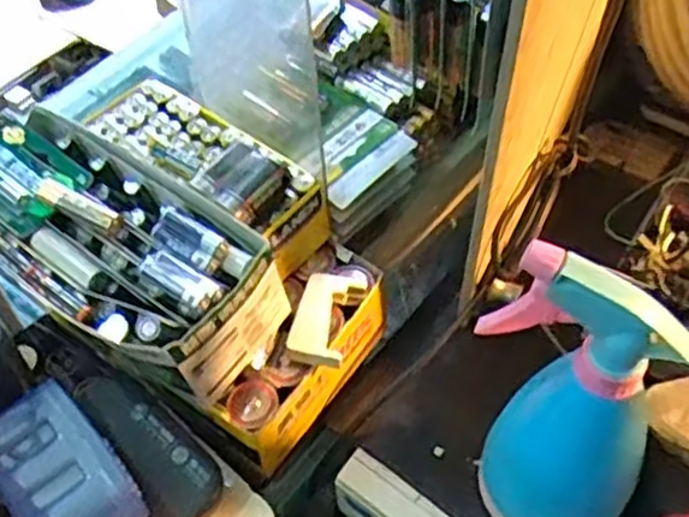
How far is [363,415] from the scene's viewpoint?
53.4 cm

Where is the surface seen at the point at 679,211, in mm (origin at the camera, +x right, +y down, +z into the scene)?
(242, -34, 588)

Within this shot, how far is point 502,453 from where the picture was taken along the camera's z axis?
46.5cm

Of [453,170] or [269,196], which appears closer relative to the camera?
[269,196]

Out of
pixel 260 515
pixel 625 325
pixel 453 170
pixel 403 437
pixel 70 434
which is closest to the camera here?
pixel 625 325

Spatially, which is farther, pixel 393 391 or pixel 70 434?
pixel 393 391

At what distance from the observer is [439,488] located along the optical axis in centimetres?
49.5

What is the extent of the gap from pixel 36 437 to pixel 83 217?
0.394 ft

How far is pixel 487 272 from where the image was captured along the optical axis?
1.672 feet

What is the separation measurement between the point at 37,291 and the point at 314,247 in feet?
0.58

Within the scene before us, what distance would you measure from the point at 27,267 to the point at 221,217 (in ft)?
0.35

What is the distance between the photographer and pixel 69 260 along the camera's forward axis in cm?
42.6

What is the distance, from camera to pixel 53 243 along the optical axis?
43.2cm

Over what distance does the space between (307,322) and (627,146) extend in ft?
1.13

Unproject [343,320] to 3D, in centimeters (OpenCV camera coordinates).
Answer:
(-0.1, 3.9, 50.9)

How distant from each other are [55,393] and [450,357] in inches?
10.30

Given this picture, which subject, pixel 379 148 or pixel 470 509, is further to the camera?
pixel 379 148

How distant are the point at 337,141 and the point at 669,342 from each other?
0.28 meters

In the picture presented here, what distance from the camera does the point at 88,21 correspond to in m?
2.21

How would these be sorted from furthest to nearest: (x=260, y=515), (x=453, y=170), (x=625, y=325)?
(x=453, y=170), (x=260, y=515), (x=625, y=325)

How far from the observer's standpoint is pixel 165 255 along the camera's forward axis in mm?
411

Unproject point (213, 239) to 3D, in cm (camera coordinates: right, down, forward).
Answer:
(-6.7, -1.0, 41.1)

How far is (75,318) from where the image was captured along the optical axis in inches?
16.10
